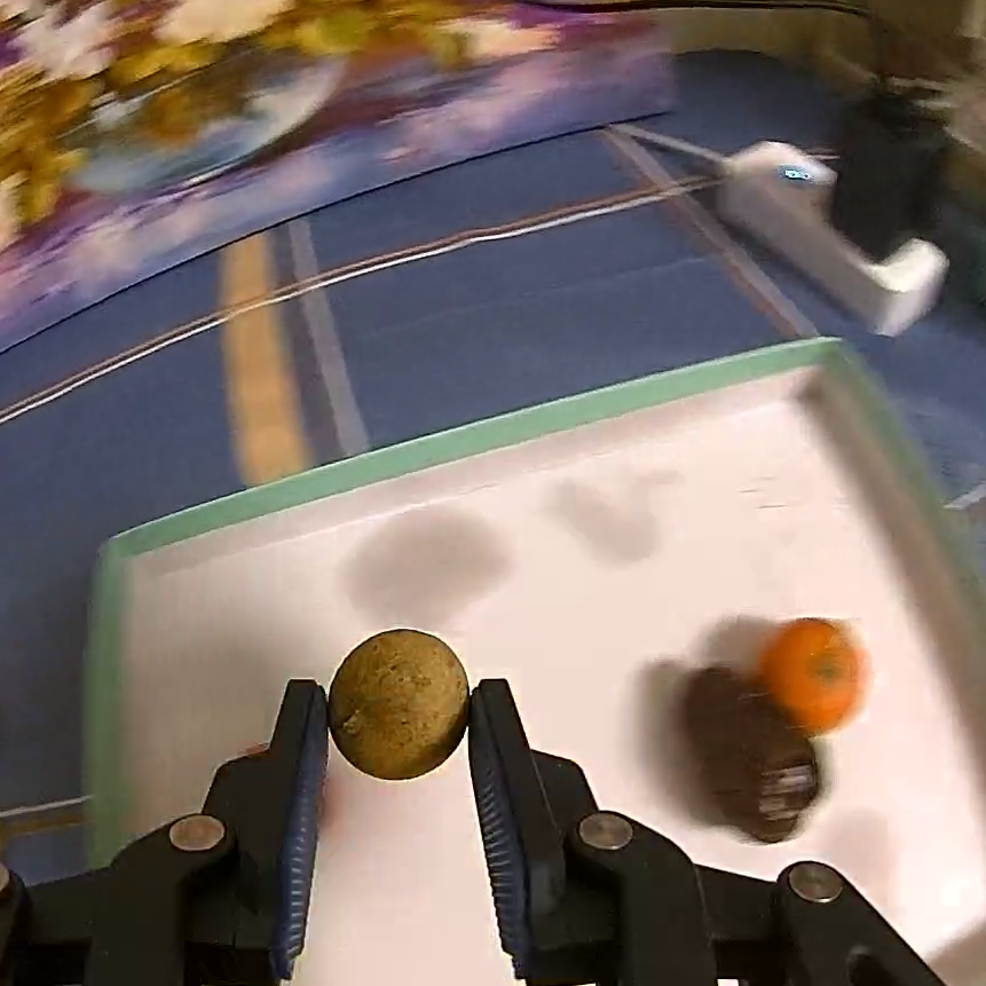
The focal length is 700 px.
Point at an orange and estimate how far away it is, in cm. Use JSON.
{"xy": [809, 671], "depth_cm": 16.7}
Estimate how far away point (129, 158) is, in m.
0.340
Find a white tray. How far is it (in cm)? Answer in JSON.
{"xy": [593, 546], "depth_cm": 23.6}
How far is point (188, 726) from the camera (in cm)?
23.8
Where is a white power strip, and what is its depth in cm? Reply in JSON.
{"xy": [778, 190], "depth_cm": 27.3}
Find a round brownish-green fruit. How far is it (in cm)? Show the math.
Position in the image: (402, 686)
Opposite edges: (399, 630), (399, 779)
Apparent size = 779 − 630 = 149 px
Physical size ≈ 2.6 cm
Depth = focal length × physical size ÷ apparent size = 700 × 2.6 ÷ 149 = 12.2 cm
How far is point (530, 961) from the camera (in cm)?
6.4
